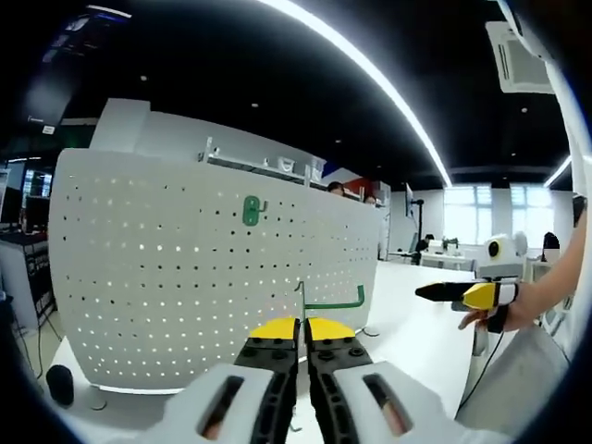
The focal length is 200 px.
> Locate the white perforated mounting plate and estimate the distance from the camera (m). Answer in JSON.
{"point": [176, 277], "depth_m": 0.21}
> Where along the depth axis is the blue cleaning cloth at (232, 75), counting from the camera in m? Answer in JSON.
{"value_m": null}
